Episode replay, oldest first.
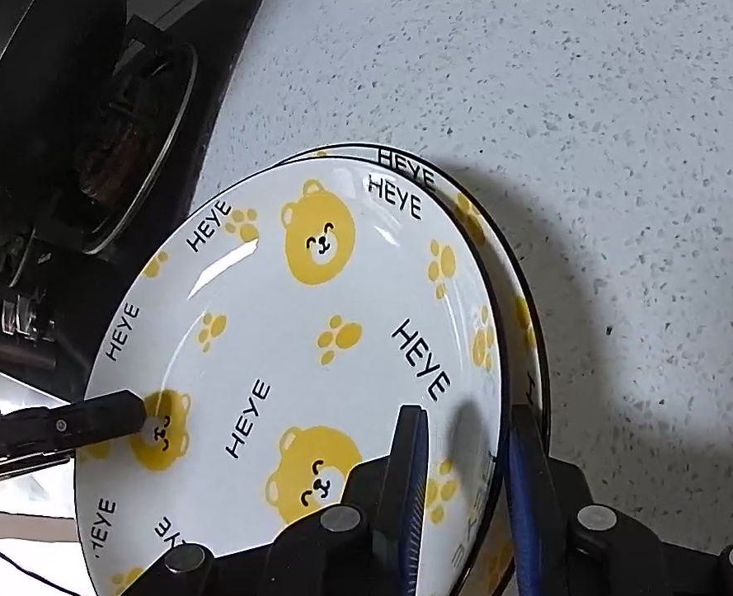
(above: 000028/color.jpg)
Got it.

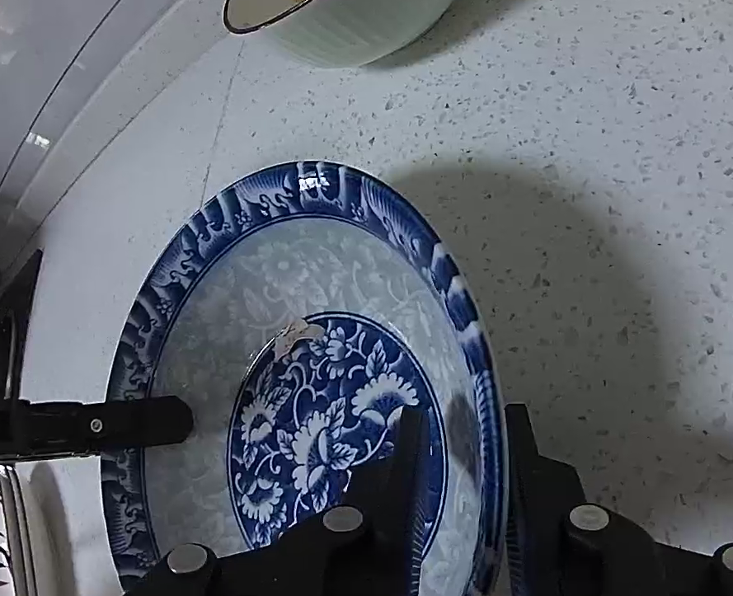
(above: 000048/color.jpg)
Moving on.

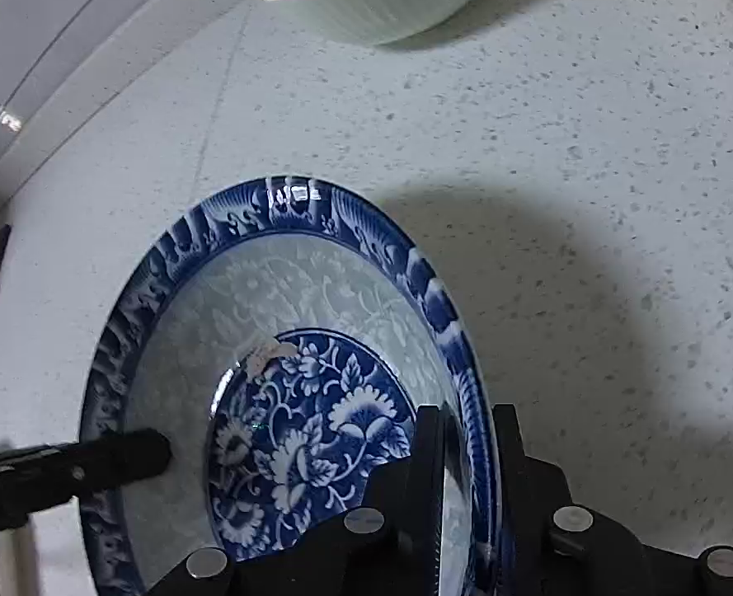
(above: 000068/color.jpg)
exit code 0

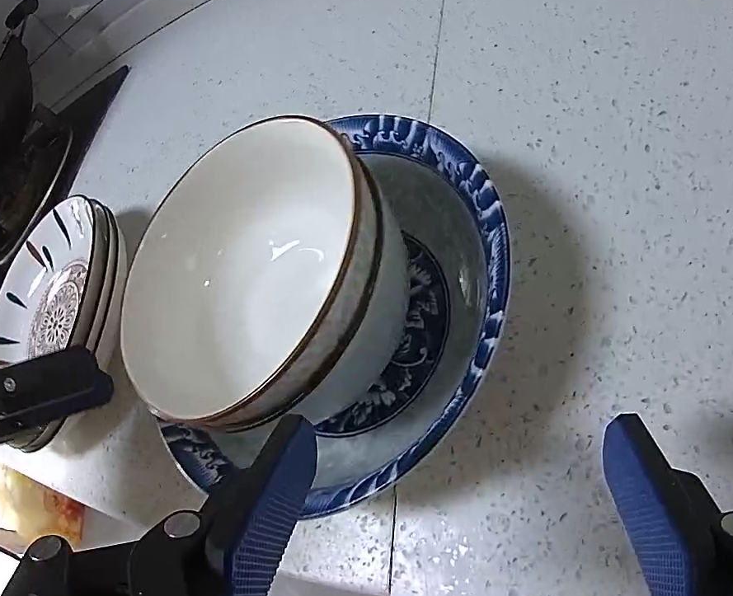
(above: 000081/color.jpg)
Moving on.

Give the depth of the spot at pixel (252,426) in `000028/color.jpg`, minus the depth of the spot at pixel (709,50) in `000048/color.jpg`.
6.9 centimeters
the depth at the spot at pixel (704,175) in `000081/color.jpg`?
around 16.6 centimeters
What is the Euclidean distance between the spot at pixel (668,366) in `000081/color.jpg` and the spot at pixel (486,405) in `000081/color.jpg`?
around 6.6 centimeters
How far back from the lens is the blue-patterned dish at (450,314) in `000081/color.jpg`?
around 18.6 centimeters
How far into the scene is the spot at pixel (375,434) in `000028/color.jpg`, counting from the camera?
around 15.0 centimeters
